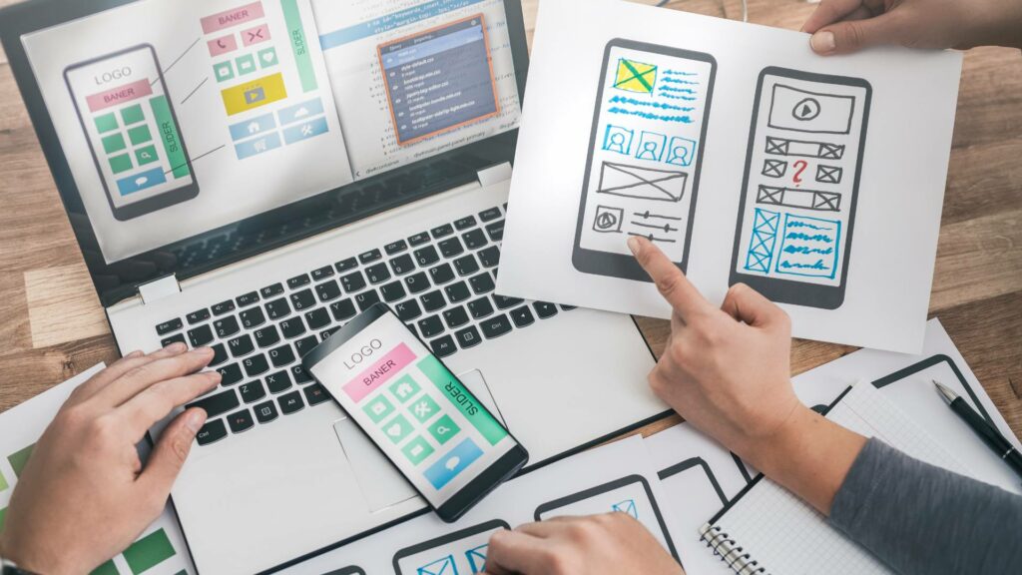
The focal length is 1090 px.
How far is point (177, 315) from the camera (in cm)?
74.8
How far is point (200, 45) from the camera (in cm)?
70.9
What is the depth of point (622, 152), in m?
0.759
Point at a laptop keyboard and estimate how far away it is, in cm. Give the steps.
Location: (336, 296)
Opposite edges: (189, 404), (499, 260)
Span in the image = √((499 − 189)² + (404 − 260)²) = 342 px
True span ≈ 23.5 cm
Distance from the camera = focal length × true span / span in the image = 1090 × 23.5 / 342 = 74.9 cm
